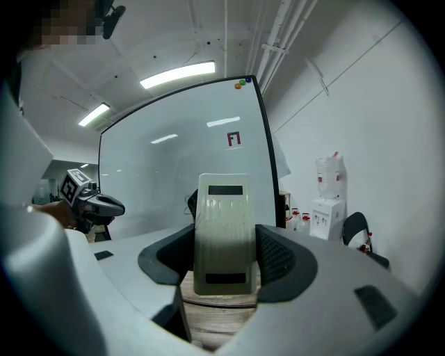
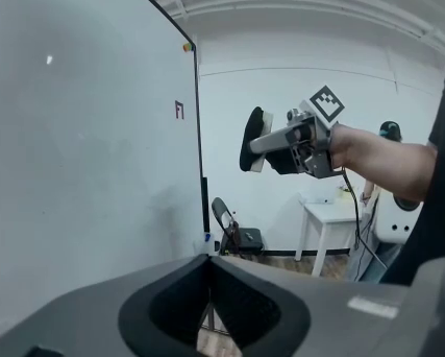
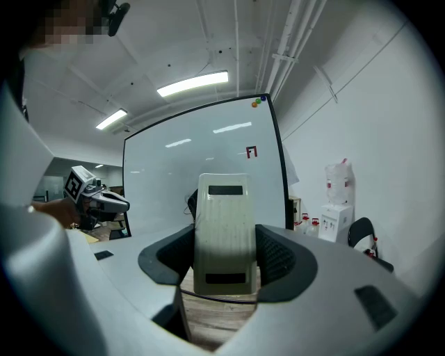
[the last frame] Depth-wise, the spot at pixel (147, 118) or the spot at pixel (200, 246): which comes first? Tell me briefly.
the spot at pixel (200, 246)
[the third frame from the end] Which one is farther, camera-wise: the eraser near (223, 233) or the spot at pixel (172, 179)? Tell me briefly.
Farther: the spot at pixel (172, 179)
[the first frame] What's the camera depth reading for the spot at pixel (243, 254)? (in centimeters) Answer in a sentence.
The depth is 7.6 cm.
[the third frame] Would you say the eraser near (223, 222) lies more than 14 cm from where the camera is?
No.
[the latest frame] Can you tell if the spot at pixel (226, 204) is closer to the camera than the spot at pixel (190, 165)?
Yes.
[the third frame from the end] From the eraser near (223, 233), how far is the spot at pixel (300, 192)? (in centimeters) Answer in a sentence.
It's about 207.9 cm.
